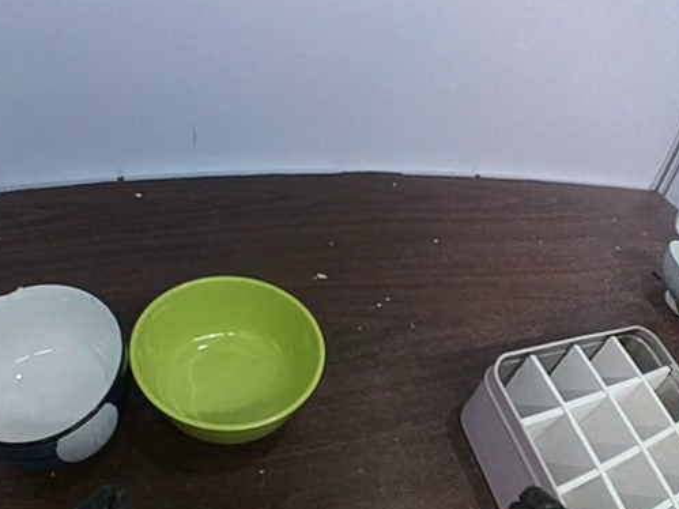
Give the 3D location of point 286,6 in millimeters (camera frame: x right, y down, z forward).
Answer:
(-53, -260, 431)

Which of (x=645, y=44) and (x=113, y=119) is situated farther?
(x=645, y=44)

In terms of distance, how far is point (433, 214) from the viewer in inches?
19.89

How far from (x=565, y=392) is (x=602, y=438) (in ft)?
0.151

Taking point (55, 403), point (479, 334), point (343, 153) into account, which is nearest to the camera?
point (55, 403)

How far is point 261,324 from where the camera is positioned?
0.985ft

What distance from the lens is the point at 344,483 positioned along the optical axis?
0.249 metres

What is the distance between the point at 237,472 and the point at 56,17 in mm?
445

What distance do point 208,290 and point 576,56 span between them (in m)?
0.593

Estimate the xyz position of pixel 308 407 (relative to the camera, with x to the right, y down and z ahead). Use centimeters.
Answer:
(-2.0, 10.0, 28.7)

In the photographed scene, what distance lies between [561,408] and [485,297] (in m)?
0.163

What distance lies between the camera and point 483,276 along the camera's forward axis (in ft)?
1.414

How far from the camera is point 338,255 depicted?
0.417 meters

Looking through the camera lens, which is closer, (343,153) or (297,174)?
(297,174)

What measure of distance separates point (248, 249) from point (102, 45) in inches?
10.42

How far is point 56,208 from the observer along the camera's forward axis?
0.404 meters

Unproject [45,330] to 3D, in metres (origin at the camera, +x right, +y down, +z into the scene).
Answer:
(-0.185, 0.046, 0.246)

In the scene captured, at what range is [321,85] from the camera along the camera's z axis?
49.8 centimetres

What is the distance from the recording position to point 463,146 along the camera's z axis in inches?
23.96

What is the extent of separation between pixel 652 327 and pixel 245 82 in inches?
20.46

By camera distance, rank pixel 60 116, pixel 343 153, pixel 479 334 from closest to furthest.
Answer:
pixel 479 334 → pixel 60 116 → pixel 343 153

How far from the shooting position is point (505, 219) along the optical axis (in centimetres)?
52.7

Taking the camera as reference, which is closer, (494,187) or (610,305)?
(610,305)
